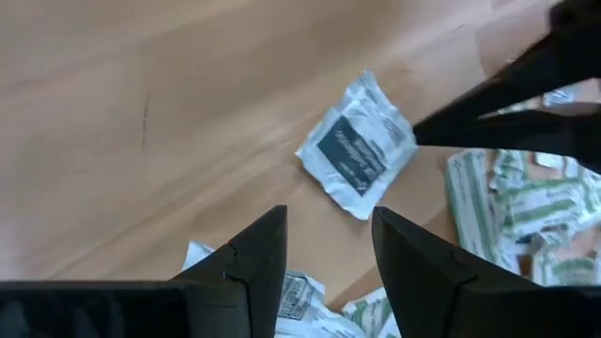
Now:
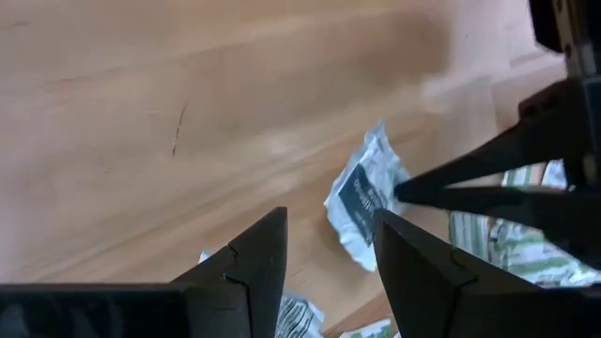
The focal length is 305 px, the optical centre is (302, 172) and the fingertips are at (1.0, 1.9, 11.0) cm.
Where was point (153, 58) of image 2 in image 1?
[104, 51]
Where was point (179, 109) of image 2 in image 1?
[142, 100]
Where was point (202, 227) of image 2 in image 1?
[188, 216]
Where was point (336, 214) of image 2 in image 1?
[316, 164]
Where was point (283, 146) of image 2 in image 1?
[257, 125]
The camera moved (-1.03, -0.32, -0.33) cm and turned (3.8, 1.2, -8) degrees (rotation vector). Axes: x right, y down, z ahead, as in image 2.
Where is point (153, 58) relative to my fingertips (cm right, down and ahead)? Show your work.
Same point in image 1: (104, 51)
Lens distortion: small
With the camera's turn undone = (104, 51) rotated by (-3.8, -1.2, 8) degrees = (117, 46)
Parallax in x = 117 − 153 = -36 px
Pixels from centre = 117 − 302 = -185 px
Depth = (focal length × move right − pixels from centre × move ahead) ÷ parallax = (305 × (-1.03) − (-185) × (-0.33)) ÷ (-36) = (-314.15 − 61.05) ÷ (-36) = -375.2 ÷ (-36) = 10.4 cm
Right of the camera = (x − centre x) × depth ÷ focal length = (153 − 302) × 10.4 ÷ 305 = -5.1 cm
Down from the camera = (y − centre y) × depth ÷ focal length = (58 − 172) × 10.4 ÷ 305 = -3.9 cm
Offset = (right, down, depth) − fingertips = (-5.1, -3.9, 10.4) − (1.0, 1.9, 11.0) = (-6.1, -5.8, -0.6) cm
Between the fingers? no
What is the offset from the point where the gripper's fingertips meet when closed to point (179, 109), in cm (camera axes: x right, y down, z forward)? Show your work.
Same point in image 1: (142, 100)
Lens distortion: small
With the camera's turn undone = (142, 100) rotated by (-3.8, -1.2, 8) degrees = (147, 99)
Parallax in x = 147 − 179 = -32 px
Pixels from centre = 147 − 302 = -155 px
Depth = (focal length × move right − pixels from centre × move ahead) ÷ parallax = (305 × (-1.03) − (-155) × (-0.33)) ÷ (-32) = (-314.15 − 51.15) ÷ (-32) = -365.3 ÷ (-32) = 11.4 cm
Right of the camera = (x − centre x) × depth ÷ focal length = (179 − 302) × 11.4 ÷ 305 = -4.6 cm
Down from the camera = (y − centre y) × depth ÷ focal length = (109 − 172) × 11.4 ÷ 305 = -2.4 cm
Offset = (right, down, depth) − fingertips = (-4.6, -2.4, 11.4) − (1.0, 1.9, 11.0) = (-5.6, -4.3, 0.4) cm
Between the fingers? no
